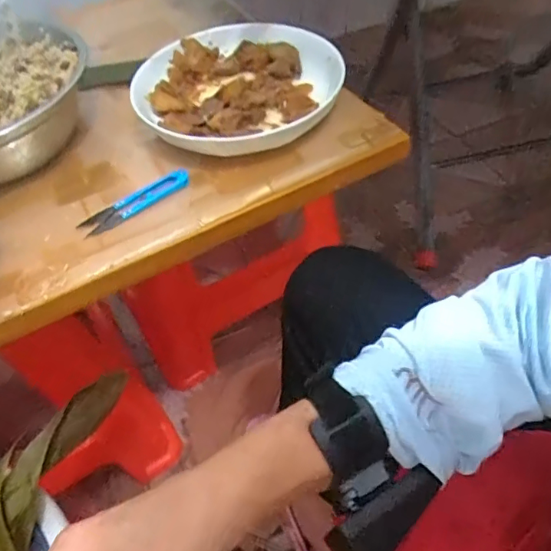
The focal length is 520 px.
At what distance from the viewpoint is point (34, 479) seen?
17.38 inches

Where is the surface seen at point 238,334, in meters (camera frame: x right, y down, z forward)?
(-0.066, 0.106, 0.926)

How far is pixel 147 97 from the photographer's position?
52.4 centimetres

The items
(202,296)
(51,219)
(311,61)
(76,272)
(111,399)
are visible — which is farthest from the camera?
(202,296)

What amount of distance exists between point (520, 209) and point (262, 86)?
3.027 feet

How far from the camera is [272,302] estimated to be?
89.1cm

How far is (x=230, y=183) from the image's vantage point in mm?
466

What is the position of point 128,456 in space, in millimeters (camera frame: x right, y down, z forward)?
(-216, 266, 763)

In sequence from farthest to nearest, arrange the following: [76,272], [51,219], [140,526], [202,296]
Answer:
[202,296], [51,219], [76,272], [140,526]

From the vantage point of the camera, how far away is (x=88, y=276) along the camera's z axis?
1.324 ft

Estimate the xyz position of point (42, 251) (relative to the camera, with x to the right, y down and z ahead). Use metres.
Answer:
(-0.193, -0.020, 0.431)

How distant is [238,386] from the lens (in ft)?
3.155

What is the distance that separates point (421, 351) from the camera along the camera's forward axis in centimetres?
29.5

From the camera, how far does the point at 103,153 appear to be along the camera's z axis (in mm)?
518

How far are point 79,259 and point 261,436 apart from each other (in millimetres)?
236

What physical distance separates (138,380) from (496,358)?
2.036 feet

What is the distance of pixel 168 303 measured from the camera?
0.894 metres

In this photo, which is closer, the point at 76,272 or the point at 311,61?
the point at 76,272

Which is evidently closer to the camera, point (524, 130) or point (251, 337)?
point (251, 337)

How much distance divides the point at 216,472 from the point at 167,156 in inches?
12.85

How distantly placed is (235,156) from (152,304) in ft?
1.578

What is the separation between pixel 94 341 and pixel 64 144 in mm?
295

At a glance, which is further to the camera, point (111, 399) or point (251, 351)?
point (251, 351)
